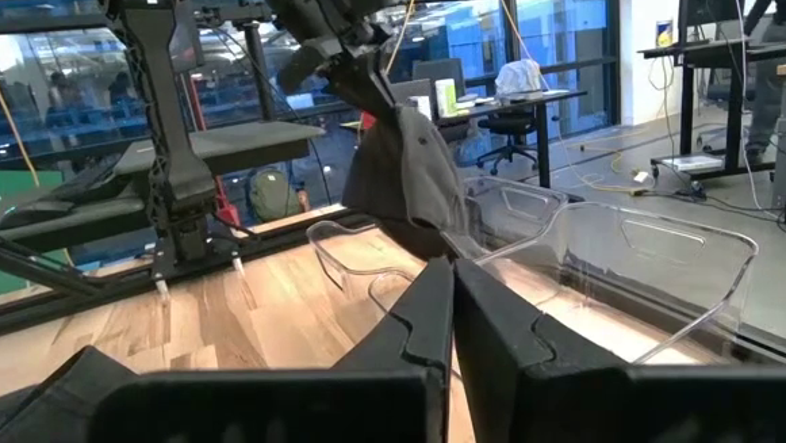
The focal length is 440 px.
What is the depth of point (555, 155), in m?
4.412
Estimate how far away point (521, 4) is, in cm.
446.6
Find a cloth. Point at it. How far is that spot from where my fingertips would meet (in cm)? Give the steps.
Where the fingertips would meet: pixel (457, 275), depth: about 10.9 cm
Cloth: pixel (402, 187), depth: about 40.9 cm
Forward = object depth - fingertip depth = 40.9 - 10.9 = 30.0 cm
Right of the fingertips: about -2.2 cm
Down from the fingertips: about -3.1 cm
Distance = sqrt(forward^2 + right^2 + down^2) = sqrt(30.0^2 + (-2.2)^2 + (-3.1)^2) = 30.2 cm
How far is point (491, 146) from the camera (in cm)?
432.9
